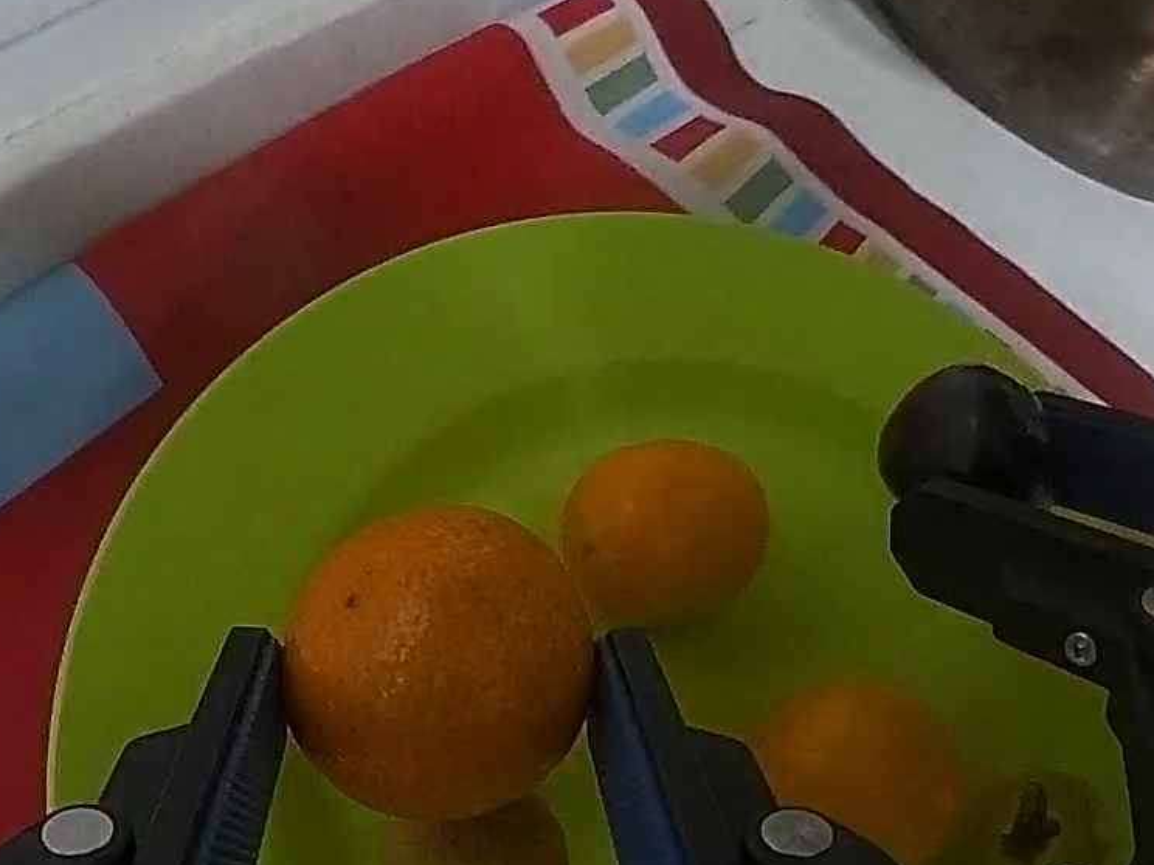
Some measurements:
How wide is the large orange at <442, 644> from the gripper's point of view? Use inches. Answer: 1.4 inches
depth from camera for the large orange at <442, 644>
Use inches. Answer: 4.0 inches
